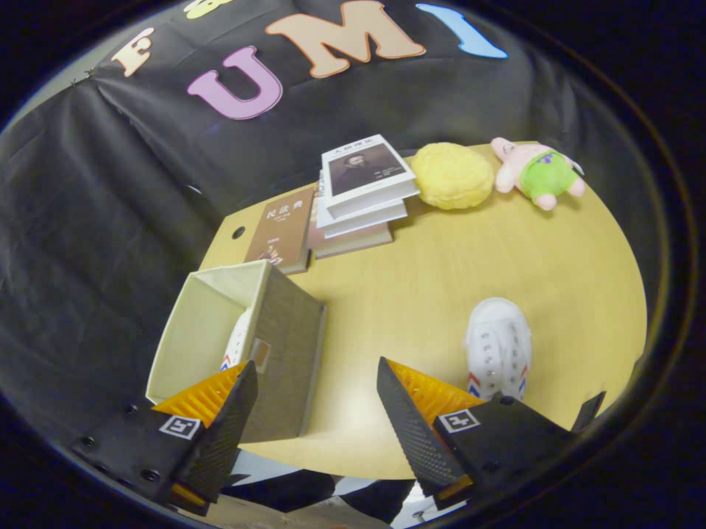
distance from pixel (318, 101) to the table at (430, 279) is roughly 69 cm
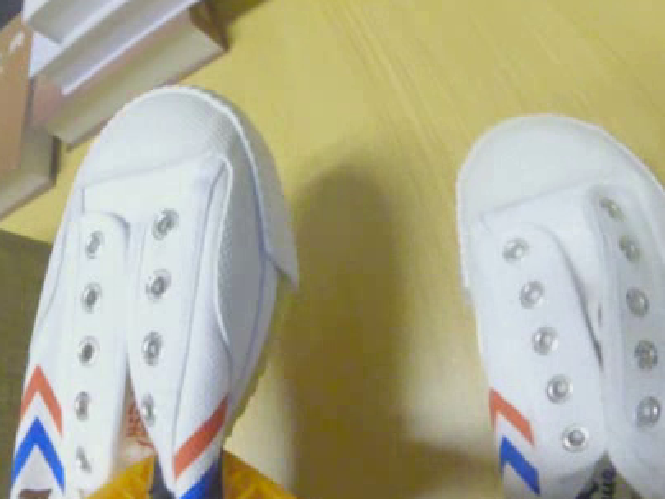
distance from pixel (120, 478) to the yellow table at (605, 20) is roughly 33 cm
